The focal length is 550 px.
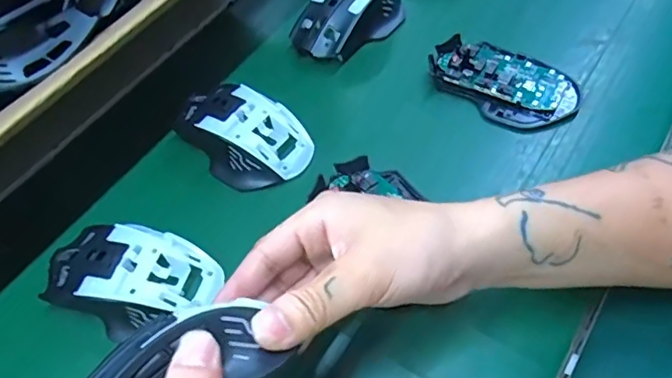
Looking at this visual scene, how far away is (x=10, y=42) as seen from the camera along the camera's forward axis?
359 mm

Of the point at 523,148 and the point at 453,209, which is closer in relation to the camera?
the point at 453,209

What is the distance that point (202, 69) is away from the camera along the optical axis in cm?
59.9

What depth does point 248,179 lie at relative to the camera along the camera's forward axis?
15.79 inches

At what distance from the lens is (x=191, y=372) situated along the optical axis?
0.21m

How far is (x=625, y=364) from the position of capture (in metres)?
0.31

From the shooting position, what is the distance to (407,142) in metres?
0.43

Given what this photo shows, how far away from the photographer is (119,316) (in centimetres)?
33.8

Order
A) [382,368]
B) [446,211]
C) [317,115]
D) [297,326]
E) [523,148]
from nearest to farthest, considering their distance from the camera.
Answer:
[297,326] < [446,211] < [382,368] < [523,148] < [317,115]

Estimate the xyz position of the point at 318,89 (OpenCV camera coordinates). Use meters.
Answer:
(-0.015, -0.086, 0.468)

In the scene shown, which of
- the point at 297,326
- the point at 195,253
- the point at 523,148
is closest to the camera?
the point at 297,326

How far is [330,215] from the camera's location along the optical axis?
0.27m

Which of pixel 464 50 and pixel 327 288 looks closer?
pixel 327 288

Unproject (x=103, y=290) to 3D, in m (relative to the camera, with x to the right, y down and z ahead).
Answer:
(-0.140, 0.061, 0.328)

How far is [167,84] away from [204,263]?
11.85 inches

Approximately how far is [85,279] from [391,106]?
25.9 cm

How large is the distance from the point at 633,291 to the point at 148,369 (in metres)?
0.26

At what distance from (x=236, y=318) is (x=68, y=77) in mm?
197

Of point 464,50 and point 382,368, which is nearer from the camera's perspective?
point 382,368

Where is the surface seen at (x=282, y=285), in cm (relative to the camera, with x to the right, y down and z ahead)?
(-2.9, 5.3, 30.2)

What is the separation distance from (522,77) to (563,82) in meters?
0.03

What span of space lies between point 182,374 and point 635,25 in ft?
1.51

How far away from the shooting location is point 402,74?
1.509 feet
